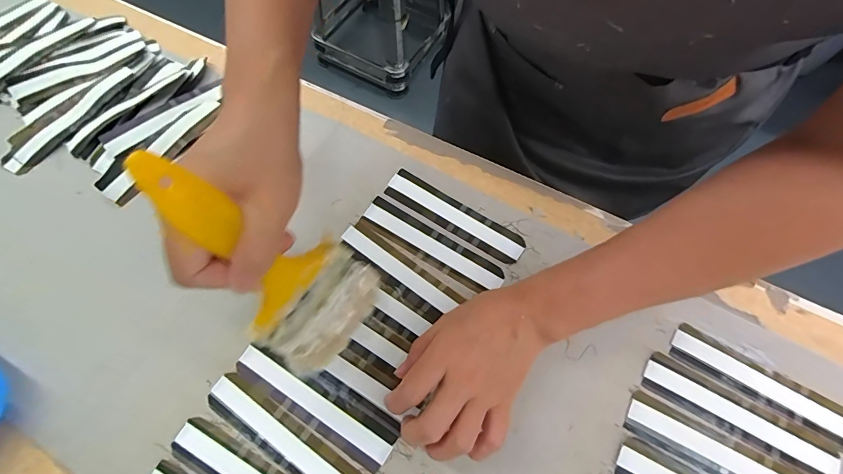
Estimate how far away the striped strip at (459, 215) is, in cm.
40.7
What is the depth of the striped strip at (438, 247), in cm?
39.3
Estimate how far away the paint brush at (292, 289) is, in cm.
25.3
